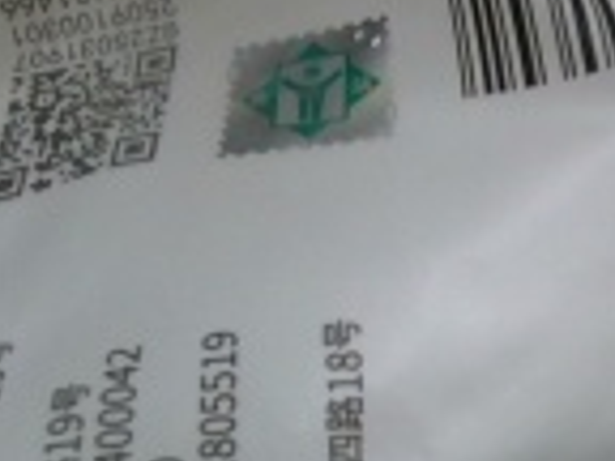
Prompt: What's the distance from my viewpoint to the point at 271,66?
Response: 3.0 inches

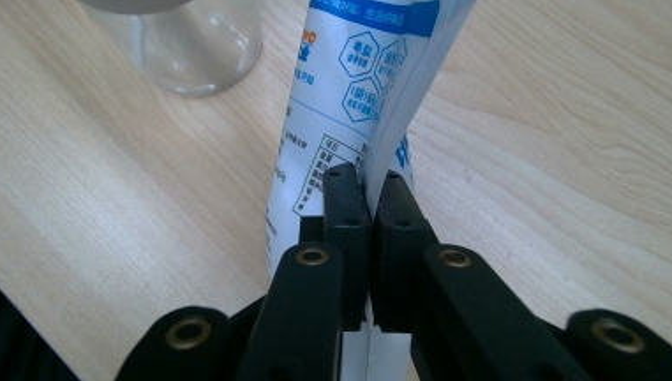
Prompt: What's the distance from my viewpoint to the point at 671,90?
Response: 9.4 inches

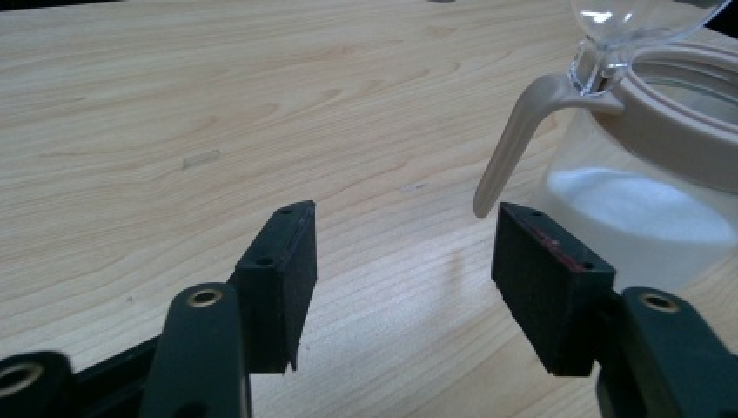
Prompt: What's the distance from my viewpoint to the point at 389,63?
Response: 12.7 inches

